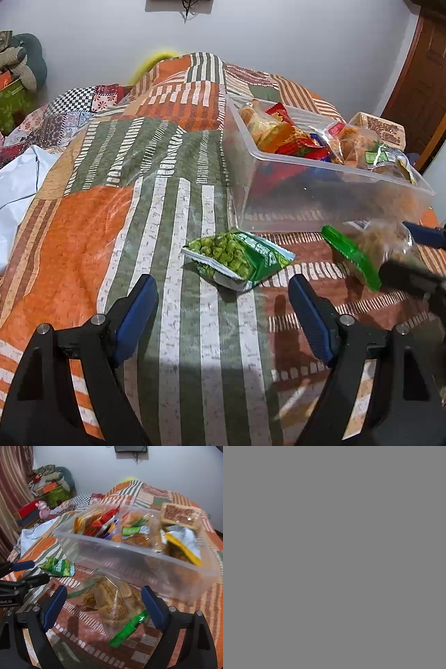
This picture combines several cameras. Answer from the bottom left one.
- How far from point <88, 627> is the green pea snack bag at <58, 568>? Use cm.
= 11.7
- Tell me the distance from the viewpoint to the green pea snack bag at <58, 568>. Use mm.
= 177
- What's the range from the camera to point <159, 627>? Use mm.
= 62
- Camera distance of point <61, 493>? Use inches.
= 48.6
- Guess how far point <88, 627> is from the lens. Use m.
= 0.114
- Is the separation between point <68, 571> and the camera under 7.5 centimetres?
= no
